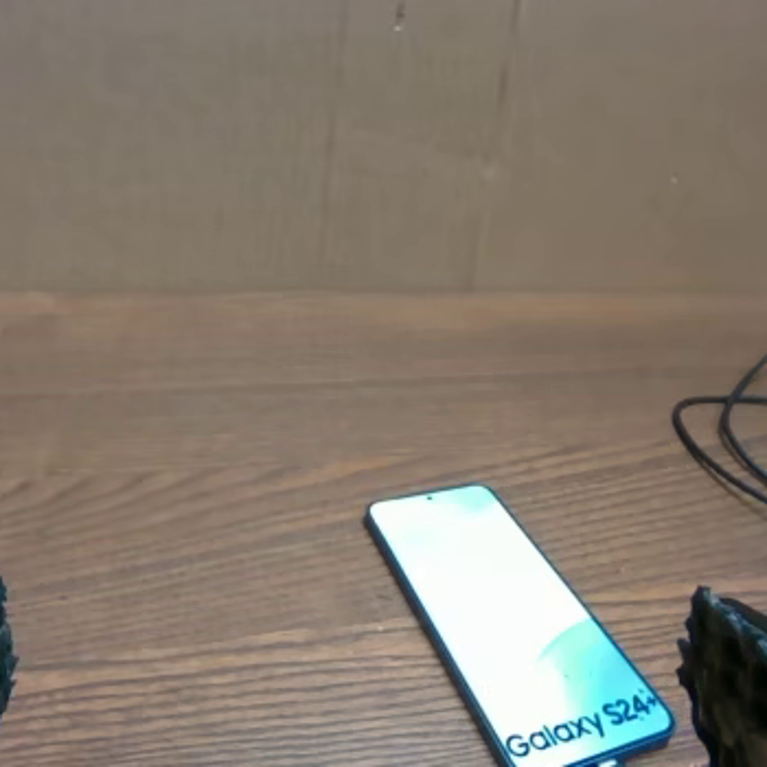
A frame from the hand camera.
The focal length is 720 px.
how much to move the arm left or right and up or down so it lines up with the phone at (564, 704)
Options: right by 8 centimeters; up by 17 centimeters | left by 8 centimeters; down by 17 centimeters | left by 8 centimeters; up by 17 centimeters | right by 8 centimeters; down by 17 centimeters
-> right by 8 centimeters; down by 17 centimeters
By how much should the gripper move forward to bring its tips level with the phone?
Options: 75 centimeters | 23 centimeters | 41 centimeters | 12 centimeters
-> 12 centimeters
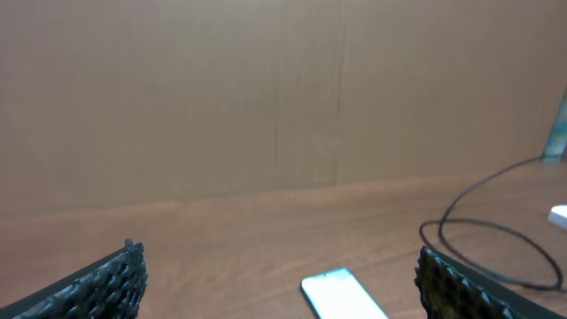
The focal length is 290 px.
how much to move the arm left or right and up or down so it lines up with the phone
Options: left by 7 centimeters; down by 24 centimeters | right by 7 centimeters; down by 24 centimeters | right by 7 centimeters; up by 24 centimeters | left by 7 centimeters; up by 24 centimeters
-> right by 7 centimeters; down by 24 centimeters
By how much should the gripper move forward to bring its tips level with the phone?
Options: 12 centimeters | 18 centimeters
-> 18 centimeters
